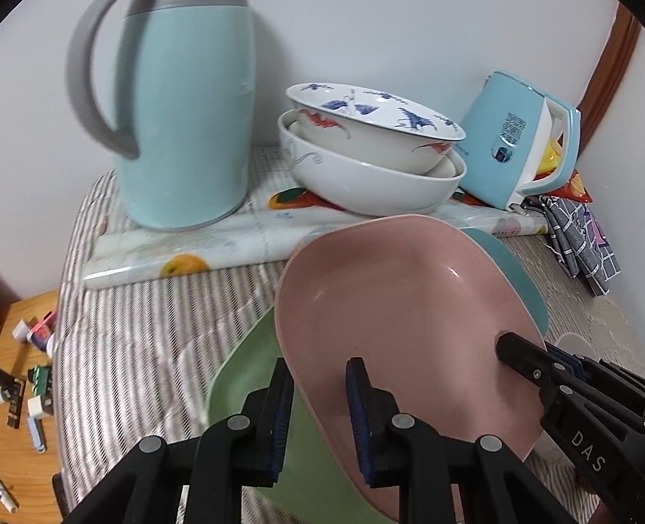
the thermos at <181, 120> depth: 0.167 m
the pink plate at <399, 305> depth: 0.157 m
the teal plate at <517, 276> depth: 0.274 m
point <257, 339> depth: 0.167 m
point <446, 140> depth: 0.210 m
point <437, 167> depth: 0.282 m
